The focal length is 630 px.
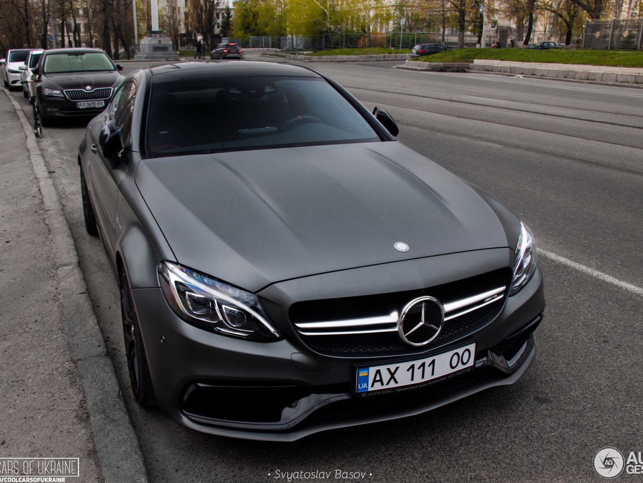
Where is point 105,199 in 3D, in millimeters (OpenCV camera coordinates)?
(-1388, -270, 4067)

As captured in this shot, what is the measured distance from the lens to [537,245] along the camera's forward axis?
530 centimetres

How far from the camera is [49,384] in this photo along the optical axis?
3235 millimetres

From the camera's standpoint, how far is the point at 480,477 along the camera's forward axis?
2558mm

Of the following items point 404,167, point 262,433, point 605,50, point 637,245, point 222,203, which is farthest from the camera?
point 605,50

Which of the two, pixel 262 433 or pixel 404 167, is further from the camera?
pixel 404 167

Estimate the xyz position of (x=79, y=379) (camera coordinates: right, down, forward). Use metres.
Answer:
(-1.25, 0.71, 3.27)

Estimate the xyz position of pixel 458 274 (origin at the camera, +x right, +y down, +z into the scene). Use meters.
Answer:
(0.56, 0.14, 2.60)

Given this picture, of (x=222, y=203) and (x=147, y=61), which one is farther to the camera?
(x=147, y=61)

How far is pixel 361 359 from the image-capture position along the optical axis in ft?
8.04

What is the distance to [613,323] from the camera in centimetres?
389

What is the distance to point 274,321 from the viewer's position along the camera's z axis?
94.8 inches

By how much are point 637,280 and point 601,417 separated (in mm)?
1989

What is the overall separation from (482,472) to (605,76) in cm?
2748

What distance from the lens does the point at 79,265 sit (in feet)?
15.9

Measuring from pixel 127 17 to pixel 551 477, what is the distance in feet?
248

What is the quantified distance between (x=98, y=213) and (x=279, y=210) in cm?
212

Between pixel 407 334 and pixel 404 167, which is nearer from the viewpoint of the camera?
pixel 407 334

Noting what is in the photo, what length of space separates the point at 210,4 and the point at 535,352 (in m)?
78.4

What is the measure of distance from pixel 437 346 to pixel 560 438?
0.77 meters

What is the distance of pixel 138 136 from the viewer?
12.3 feet

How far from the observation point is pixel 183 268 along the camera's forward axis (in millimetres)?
2530

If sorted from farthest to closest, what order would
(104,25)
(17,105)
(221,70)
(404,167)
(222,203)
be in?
1. (104,25)
2. (17,105)
3. (221,70)
4. (404,167)
5. (222,203)
